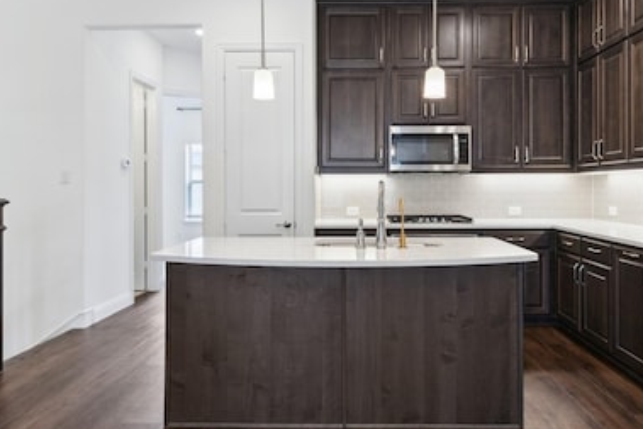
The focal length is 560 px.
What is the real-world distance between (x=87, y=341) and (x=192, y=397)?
2073 mm

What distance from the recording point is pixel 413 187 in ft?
17.2

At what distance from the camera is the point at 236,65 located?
15.4 feet

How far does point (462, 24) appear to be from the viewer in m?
4.90

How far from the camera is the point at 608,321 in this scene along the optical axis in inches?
147

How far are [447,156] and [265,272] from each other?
2.59 metres

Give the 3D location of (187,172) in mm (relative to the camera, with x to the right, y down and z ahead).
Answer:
(-1840, -595, 7824)

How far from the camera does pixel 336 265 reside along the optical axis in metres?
2.57

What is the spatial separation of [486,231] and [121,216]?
3.56 m

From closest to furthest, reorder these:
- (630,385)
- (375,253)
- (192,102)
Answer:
(375,253), (630,385), (192,102)

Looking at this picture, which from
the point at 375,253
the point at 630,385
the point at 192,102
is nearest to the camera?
the point at 375,253

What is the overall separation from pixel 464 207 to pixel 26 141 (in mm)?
3917

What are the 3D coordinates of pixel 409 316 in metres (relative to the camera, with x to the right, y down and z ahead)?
(0.45, 0.51, 2.83)

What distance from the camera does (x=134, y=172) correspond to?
6238 mm

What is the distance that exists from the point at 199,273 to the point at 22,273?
2.68 m

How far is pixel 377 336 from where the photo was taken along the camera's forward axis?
9.33 ft

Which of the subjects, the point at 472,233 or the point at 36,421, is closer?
the point at 36,421

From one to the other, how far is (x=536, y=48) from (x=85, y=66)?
3.97 metres

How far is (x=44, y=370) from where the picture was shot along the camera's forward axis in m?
3.95

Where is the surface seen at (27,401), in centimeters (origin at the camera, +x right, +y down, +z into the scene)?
(-169, 108, 339)

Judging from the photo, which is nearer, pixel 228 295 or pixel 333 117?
pixel 228 295

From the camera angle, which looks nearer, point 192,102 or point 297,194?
point 297,194

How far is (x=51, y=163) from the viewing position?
16.0ft
